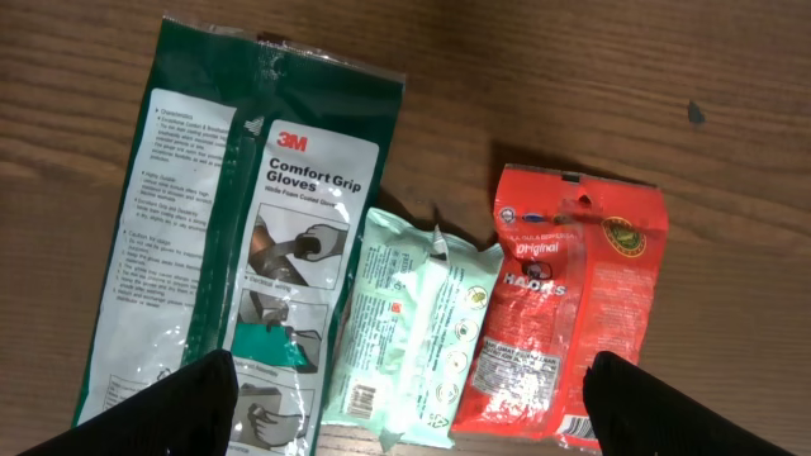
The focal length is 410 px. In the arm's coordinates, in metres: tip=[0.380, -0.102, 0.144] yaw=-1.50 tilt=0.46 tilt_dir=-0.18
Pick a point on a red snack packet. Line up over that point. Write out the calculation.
Red snack packet: at (581, 223)
Going straight down, the gripper lands at: (377, 288)
Gap right in the image ≈ 0.114 m
Gap up in the image ≈ 0.035 m
Image right, in the arm's axes = (cos(yaw), sin(yaw)) = (cos(-1.50), sin(-1.50)) = (0.071, -0.997)
Image up, in the arm's axes = (-sin(yaw), cos(yaw)) = (0.997, 0.071)
Move = gap right × image right + gap up × image up = 0.114 × (0.071, -0.997) + 0.035 × (0.997, 0.071) = (0.043, -0.111) m
Target = tip + move = (0.380, -0.102) + (0.043, -0.111) = (0.423, -0.213) m
Distance to move = √(0.043² + (-0.111)²) = 0.119 m
Lined up before moving (within 0.02 m)? 0.119 ≥ 0.02, so no
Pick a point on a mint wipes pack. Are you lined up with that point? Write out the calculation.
Mint wipes pack: at (426, 276)
Going straight down, the gripper lands at: (377, 288)
Gap right in the image ≈ 0.026 m
Gap up in the image ≈ 0.006 m
Image right, in the arm's axes = (cos(yaw), sin(yaw)) = (cos(-1.50), sin(-1.50)) = (0.071, -0.997)
Image up, in the arm's axes = (-sin(yaw), cos(yaw)) = (0.997, 0.071)
Move = gap right × image right + gap up × image up = 0.026 × (0.071, -0.997) + 0.006 × (0.997, 0.071) = (0.008, -0.025) m
Target = tip + move = (0.380, -0.102) + (0.008, -0.025) = (0.388, -0.127) m
Distance to move = √(0.008² + (-0.025)²) = 0.026 m
Lined up (within 0.02 m)? 0.026 ≥ 0.02, so no
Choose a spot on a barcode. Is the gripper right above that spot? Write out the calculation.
Barcode: at (361, 398)
Going straight down, the gripper lands at: (377, 288)
Gap right in the image ≈ -0.008 m
Gap up in the image ≈ -0.063 m
Image right, in the arm's axes = (cos(yaw), sin(yaw)) = (cos(-1.50), sin(-1.50)) = (0.071, -0.997)
Image up, in the arm's axes = (-sin(yaw), cos(yaw)) = (0.997, 0.071)
Move = gap right × image right + gap up × image up = -0.008 × (0.071, -0.997) + (-0.063) × (0.997, 0.071) = (-0.063, 0.004) m
Target = tip + move = (0.380, -0.102) + (-0.063, 0.004) = (0.317, -0.098) m
Distance to move = √((-0.063)² + 0.004²) = 0.063 m
Lined up (within 0.02 m)? 0.063 ≥ 0.02, so no
